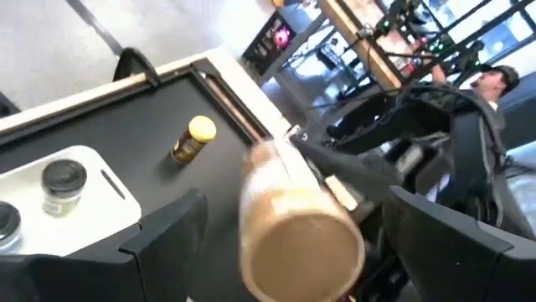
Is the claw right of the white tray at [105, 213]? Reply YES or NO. YES
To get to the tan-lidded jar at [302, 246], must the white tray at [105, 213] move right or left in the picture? right
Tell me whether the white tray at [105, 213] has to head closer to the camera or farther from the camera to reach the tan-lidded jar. closer
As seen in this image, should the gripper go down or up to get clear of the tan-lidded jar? up
